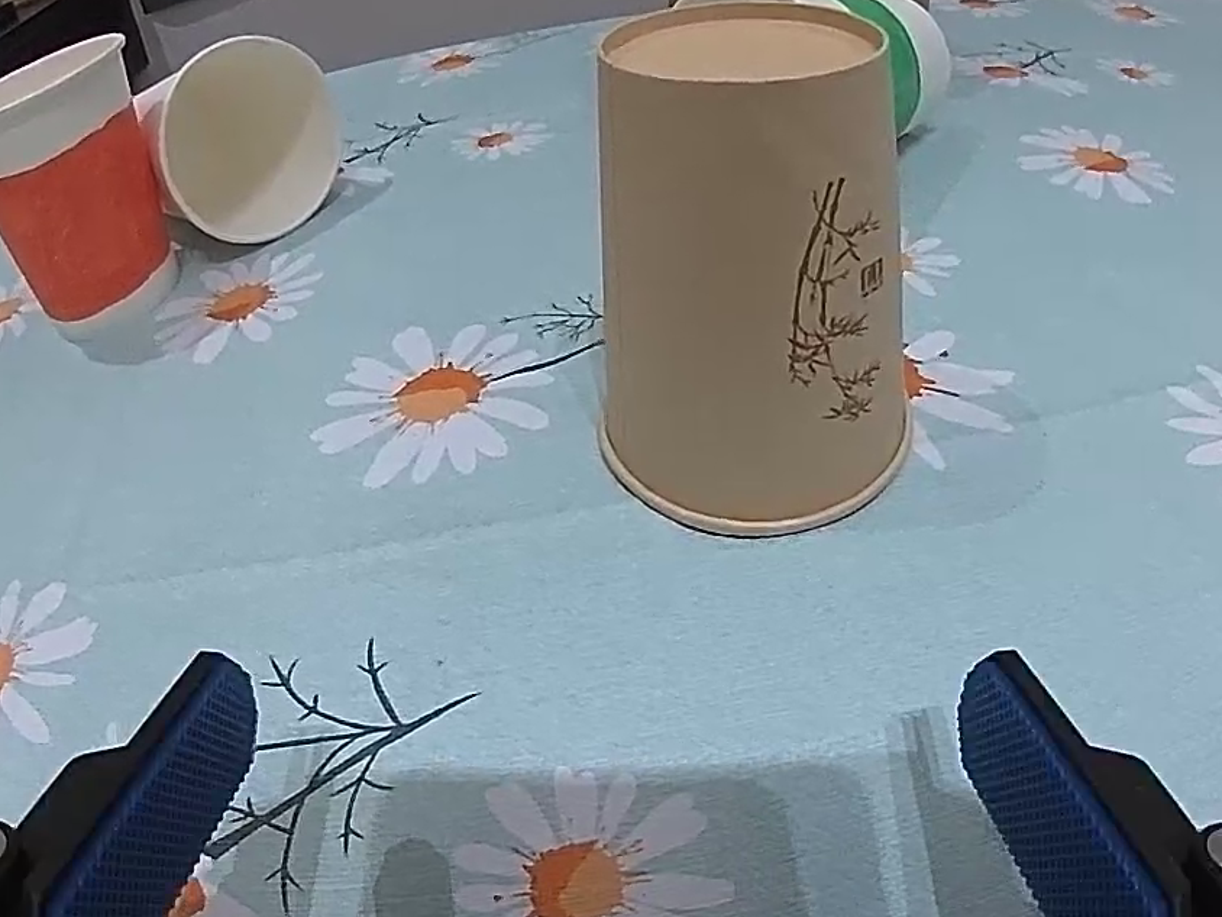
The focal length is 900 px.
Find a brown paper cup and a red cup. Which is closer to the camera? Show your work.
Brown paper cup: at (752, 281), depth ≈ 14.4 cm
Red cup: at (71, 180), depth ≈ 23.7 cm
Compare the depths: 14.4 < 23.7
Closer to the camera: brown paper cup
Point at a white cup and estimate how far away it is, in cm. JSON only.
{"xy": [252, 136], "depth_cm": 29.7}
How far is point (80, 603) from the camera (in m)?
0.179
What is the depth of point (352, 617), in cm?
16.9
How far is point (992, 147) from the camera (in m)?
0.297
